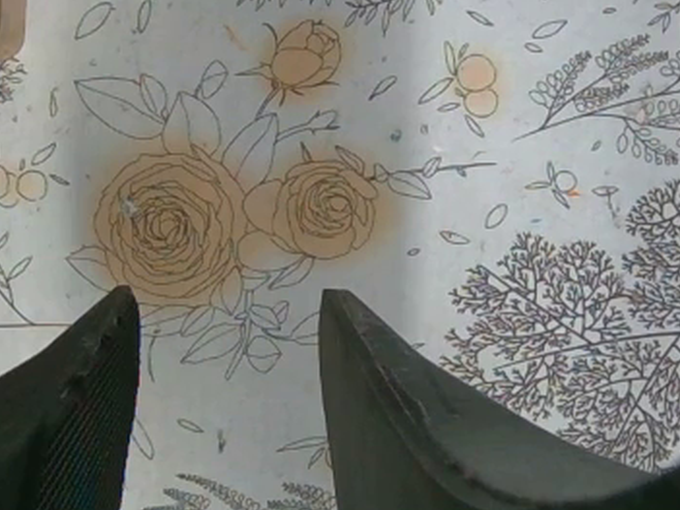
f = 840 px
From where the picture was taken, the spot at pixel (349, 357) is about 11.2 cm away.
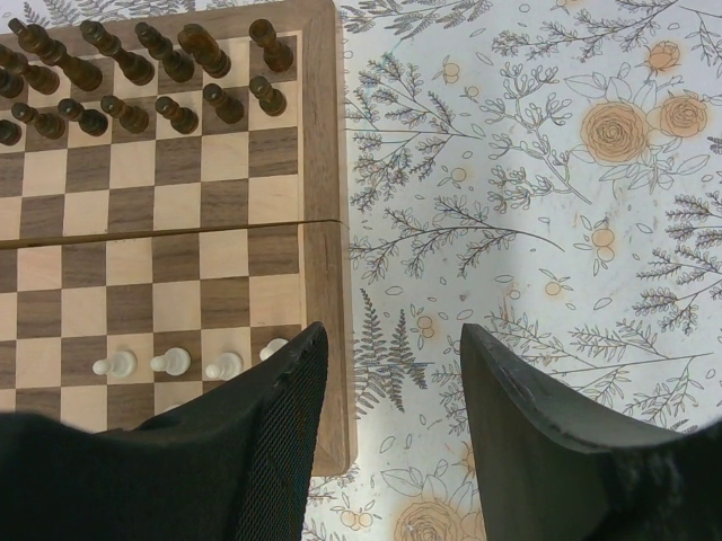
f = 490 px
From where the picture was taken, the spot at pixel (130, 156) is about 31.8 cm away.
